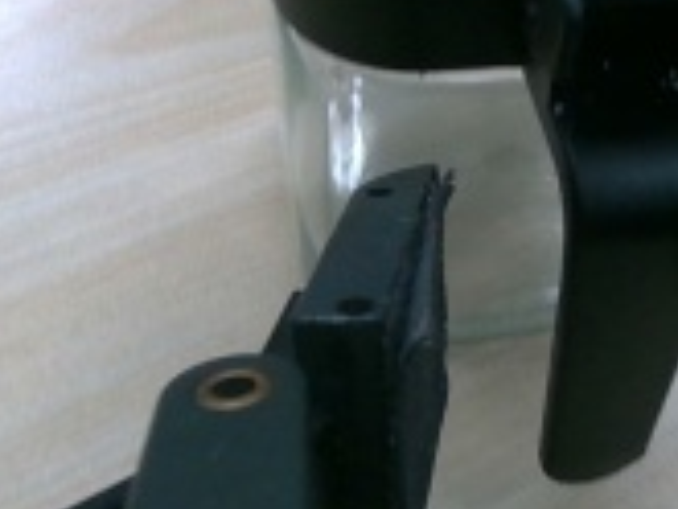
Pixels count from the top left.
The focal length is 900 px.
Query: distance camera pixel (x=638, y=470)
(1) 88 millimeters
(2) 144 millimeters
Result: (2)
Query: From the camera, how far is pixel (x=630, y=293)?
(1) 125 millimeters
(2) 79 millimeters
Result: (2)
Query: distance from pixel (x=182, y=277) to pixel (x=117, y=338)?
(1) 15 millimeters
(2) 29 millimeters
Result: (1)
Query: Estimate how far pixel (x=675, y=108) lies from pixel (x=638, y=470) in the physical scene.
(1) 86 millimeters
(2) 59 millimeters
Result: (1)
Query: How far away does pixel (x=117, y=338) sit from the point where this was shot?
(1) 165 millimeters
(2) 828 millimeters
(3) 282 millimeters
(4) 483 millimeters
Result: (1)
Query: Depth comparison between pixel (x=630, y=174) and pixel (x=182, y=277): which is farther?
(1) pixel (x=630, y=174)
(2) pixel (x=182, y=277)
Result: (2)
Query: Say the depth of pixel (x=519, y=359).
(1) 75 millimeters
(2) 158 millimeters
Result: (2)
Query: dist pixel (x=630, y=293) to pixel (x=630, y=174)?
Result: 12 millimeters
